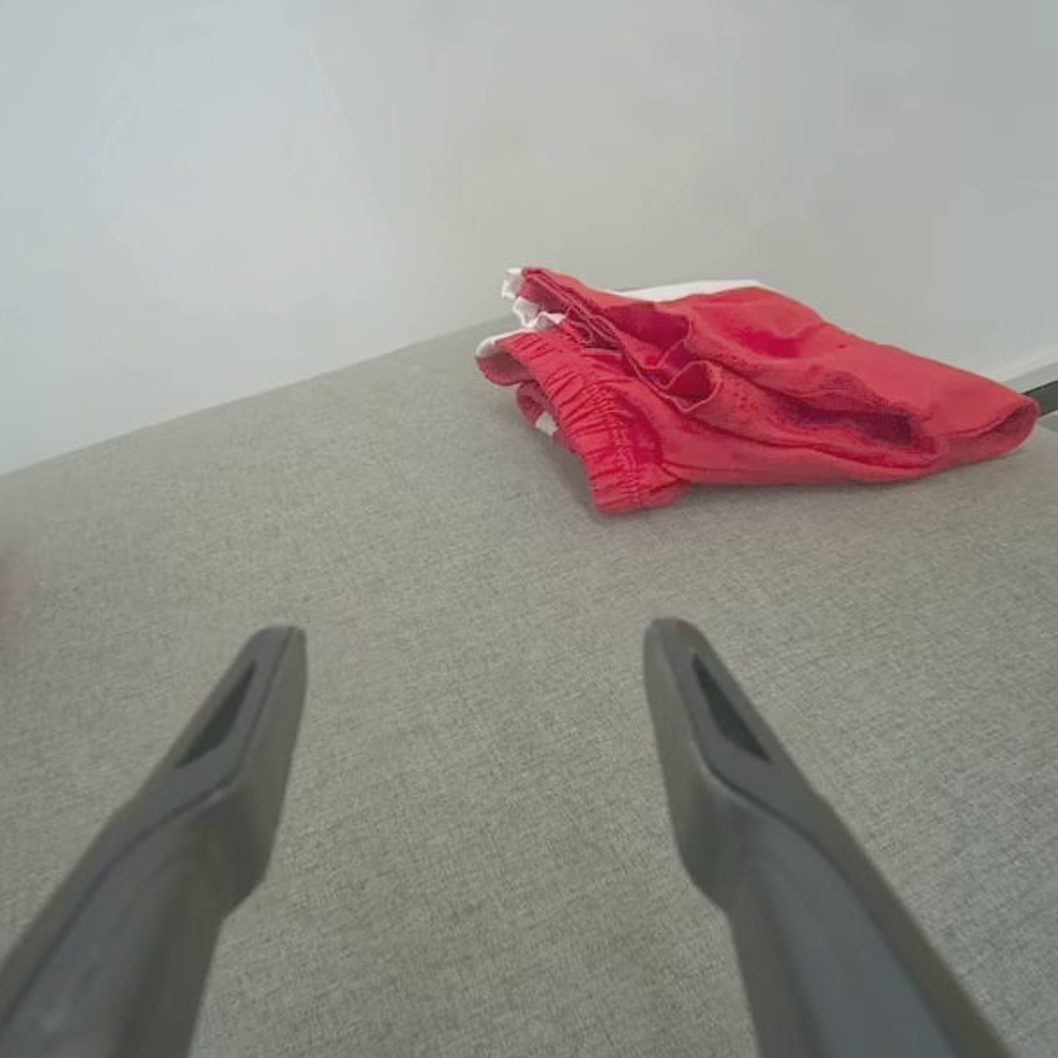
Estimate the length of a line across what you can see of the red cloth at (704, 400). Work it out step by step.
Real size: about 20.1 cm
Endpoints: (506, 385), (1030, 427)
Apparent size = sqrt((1030 - 506)^2 + (427 - 385)^2) = 526 px
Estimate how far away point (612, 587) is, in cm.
27.0
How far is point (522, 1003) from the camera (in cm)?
17.8
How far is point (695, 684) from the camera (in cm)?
10.0
